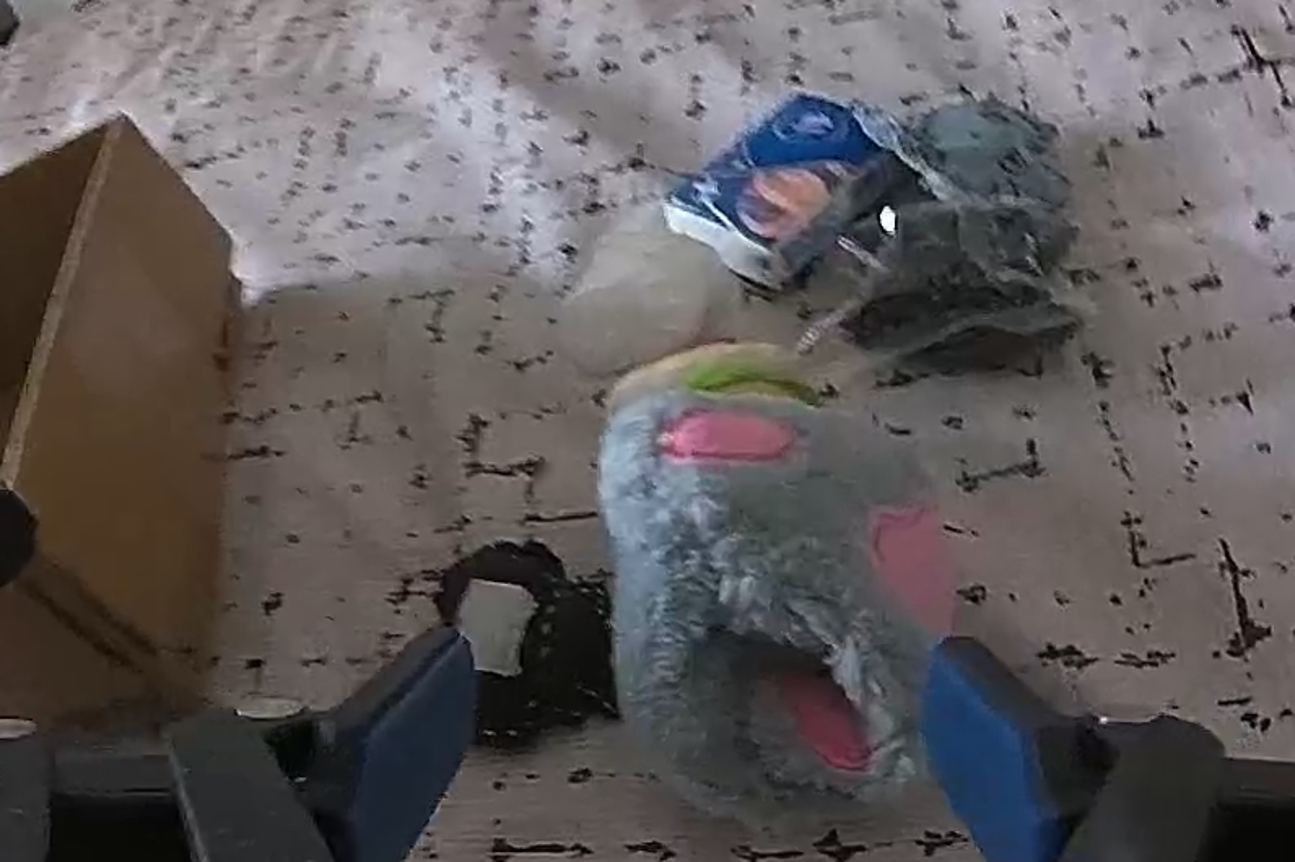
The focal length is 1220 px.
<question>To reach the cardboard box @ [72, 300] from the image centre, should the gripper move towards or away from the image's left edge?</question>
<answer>Towards</answer>
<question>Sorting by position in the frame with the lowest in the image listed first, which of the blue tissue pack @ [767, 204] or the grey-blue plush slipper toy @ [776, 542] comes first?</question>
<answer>The grey-blue plush slipper toy</answer>
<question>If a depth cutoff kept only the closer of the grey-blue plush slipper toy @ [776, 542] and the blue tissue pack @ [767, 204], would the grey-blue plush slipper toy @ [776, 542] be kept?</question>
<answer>Yes</answer>
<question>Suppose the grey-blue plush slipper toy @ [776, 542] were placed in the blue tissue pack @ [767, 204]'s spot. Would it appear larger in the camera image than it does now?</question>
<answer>No</answer>
